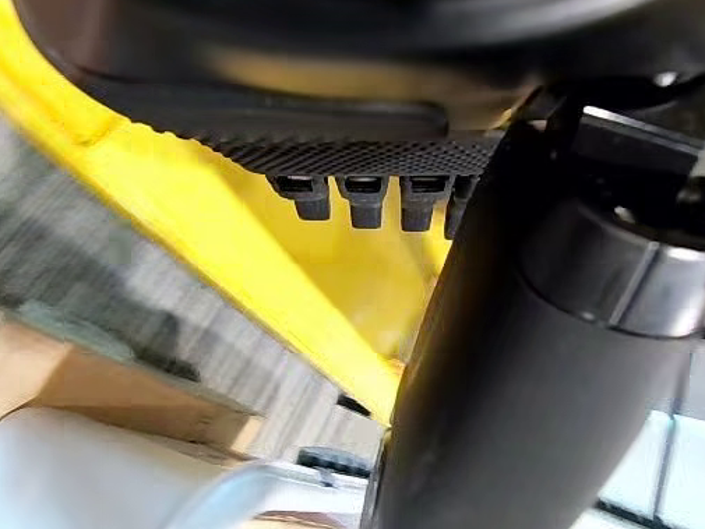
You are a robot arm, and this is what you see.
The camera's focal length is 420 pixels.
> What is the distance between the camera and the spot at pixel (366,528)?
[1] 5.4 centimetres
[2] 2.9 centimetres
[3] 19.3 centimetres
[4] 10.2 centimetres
4
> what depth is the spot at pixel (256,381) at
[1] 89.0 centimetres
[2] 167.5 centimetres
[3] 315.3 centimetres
1
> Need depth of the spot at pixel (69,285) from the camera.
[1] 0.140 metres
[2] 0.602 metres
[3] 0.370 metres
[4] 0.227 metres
2
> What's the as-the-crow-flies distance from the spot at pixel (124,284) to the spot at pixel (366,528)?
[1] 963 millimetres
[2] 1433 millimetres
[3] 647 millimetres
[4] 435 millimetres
3
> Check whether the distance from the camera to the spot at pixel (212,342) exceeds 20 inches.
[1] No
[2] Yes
2
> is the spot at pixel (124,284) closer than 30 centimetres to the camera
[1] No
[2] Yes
1
